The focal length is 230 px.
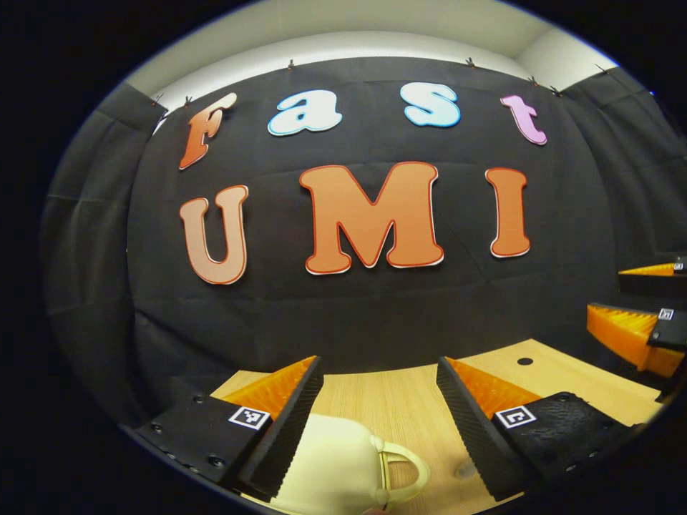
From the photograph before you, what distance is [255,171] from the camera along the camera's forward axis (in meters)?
0.636

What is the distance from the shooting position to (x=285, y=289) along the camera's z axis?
0.637m

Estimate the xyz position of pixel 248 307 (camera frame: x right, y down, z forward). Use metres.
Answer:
(-0.300, 0.173, 0.657)

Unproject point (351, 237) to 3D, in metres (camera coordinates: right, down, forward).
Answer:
(0.021, -0.061, 0.604)

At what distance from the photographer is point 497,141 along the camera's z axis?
542 millimetres

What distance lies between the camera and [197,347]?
0.697m

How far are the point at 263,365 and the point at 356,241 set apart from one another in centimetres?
55.4

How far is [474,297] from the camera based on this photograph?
57.9 centimetres

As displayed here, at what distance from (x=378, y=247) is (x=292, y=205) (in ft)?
0.910

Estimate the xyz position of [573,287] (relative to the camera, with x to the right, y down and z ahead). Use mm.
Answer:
(829, 125, 510)

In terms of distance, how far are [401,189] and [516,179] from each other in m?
0.399

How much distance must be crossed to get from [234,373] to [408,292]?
0.711 metres

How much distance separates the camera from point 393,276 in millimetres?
607

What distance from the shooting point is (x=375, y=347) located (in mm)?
616

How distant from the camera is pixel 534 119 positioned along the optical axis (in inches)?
19.79

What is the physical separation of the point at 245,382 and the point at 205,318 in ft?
0.933

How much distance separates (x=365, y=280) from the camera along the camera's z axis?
2.019 ft

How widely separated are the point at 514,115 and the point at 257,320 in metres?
1.227
